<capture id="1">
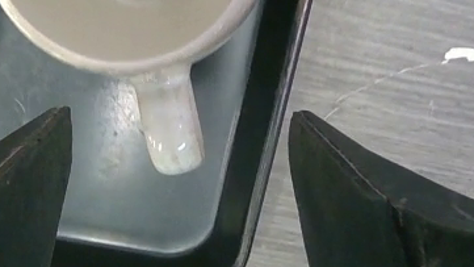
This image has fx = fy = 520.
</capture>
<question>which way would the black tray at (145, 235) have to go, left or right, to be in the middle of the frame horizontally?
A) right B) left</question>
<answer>A</answer>
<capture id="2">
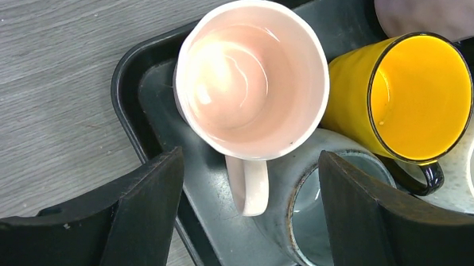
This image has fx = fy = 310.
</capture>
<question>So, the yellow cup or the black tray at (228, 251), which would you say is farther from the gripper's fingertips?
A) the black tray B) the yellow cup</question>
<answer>B</answer>
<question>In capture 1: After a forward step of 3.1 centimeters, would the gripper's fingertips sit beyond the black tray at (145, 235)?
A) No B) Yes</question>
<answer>B</answer>
